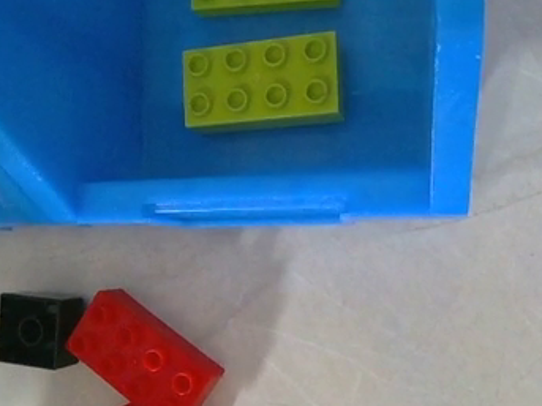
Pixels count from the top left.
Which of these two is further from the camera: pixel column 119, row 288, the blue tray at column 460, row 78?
Pixel column 119, row 288.
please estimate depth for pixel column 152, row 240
11.2 inches.
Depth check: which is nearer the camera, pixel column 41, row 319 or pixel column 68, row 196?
Pixel column 68, row 196.
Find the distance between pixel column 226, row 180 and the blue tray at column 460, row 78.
3.6 inches.
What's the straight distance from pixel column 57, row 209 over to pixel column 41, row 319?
2.7 inches.
